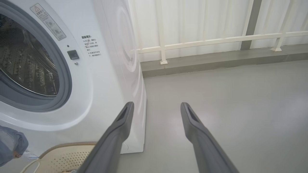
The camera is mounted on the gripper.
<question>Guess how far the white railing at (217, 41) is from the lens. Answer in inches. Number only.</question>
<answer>43.3</answer>
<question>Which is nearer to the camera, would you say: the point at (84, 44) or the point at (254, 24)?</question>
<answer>point at (84, 44)</answer>
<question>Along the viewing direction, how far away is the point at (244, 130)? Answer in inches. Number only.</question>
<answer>22.1</answer>
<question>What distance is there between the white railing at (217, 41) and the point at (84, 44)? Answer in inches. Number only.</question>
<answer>47.2</answer>
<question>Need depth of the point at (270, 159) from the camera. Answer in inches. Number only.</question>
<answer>17.3</answer>
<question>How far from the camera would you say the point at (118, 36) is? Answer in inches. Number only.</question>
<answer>13.7</answer>
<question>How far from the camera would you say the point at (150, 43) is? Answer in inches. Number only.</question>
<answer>46.8</answer>
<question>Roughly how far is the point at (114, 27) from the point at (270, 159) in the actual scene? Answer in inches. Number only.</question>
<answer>28.8</answer>
